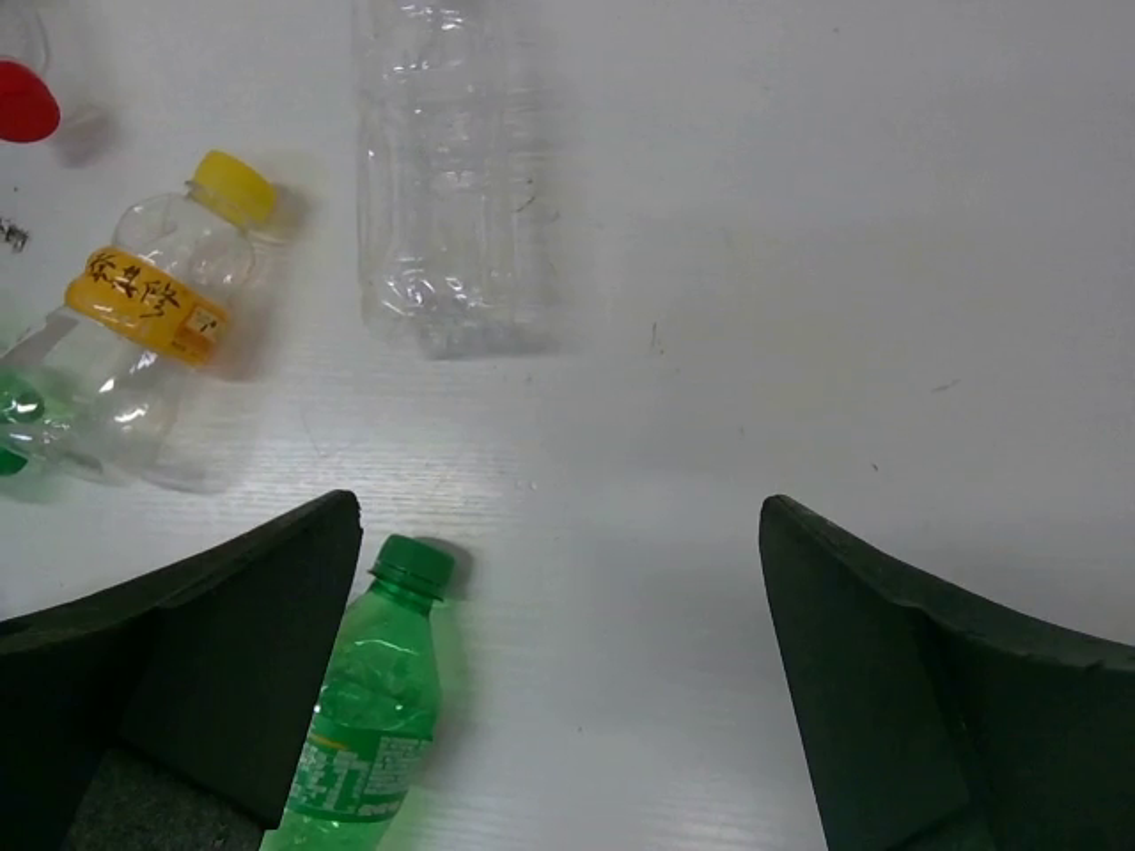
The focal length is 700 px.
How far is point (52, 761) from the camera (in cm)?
6.5
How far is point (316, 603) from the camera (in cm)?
12.6
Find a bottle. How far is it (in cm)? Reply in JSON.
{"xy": [93, 380], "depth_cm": 30.4}
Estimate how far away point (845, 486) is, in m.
0.287
